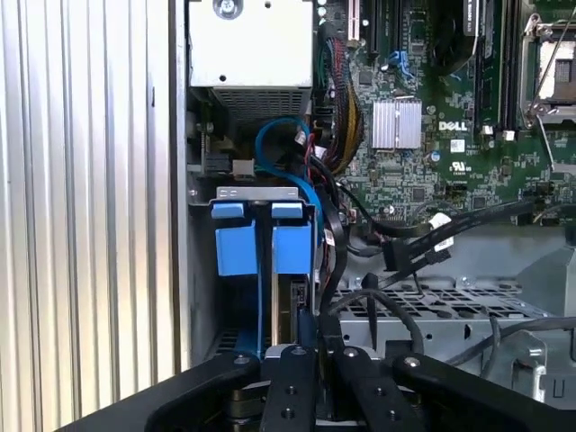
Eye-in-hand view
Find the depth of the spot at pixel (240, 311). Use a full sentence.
From where the picture was taken, the spot at pixel (240, 311) is about 328 millimeters away.

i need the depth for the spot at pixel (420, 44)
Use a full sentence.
The spot at pixel (420, 44) lies at roughly 316 millimeters from the camera.

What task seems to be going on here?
Working inside an open computer

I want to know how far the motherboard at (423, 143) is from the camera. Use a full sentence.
From the viewpoint of this photo, the motherboard at (423, 143) is 324 millimeters away.

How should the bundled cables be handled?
Gently, without yanking or snagging them

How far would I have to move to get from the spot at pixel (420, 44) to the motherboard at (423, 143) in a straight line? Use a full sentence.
The Euclidean distance from the spot at pixel (420, 44) to the motherboard at (423, 143) measures 88 millimeters.

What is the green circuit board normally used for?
It connects a computer's main parts so they can work together.

